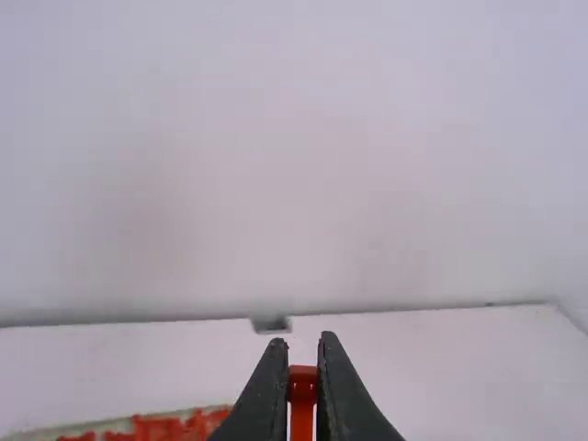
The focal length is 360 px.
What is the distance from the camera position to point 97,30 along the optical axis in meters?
0.299

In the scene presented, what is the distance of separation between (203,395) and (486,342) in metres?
0.569

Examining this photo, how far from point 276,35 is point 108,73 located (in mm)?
159

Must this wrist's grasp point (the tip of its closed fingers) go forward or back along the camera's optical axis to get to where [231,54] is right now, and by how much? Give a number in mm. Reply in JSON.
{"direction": "forward", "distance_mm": 250}

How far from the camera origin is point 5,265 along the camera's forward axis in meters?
0.403

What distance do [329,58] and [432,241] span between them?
379 mm

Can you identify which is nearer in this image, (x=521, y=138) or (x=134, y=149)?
(x=134, y=149)

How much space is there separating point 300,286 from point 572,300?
0.770m

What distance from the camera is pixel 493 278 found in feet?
2.550

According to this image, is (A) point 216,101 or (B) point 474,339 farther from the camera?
(B) point 474,339

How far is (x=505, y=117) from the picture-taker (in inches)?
19.85

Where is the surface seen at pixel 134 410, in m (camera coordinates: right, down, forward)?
(-0.192, 0.213, 0.407)

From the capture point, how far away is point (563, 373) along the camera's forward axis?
727mm

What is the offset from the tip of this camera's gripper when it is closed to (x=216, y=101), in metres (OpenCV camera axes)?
(-0.088, -0.160, 0.273)

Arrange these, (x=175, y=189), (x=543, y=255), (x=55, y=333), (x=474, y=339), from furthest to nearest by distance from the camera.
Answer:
1. (x=543, y=255)
2. (x=474, y=339)
3. (x=55, y=333)
4. (x=175, y=189)

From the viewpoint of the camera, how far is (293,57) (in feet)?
1.201

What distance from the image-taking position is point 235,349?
515 mm

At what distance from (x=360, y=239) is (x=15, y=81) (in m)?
0.450

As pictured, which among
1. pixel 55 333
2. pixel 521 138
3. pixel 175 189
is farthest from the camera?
pixel 521 138

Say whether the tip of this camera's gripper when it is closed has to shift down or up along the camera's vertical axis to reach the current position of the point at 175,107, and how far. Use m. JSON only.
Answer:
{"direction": "up", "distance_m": 0.151}

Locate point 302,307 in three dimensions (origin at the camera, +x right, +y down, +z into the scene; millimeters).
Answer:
(1, 144, 622)

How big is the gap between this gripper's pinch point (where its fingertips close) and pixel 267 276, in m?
0.457

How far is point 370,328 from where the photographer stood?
0.641 meters

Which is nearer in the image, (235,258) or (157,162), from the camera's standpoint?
(157,162)

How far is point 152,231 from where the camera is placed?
43.7 cm

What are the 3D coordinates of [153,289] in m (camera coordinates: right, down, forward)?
(-0.204, 0.091, 0.494)

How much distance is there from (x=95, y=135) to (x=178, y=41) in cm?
12.3
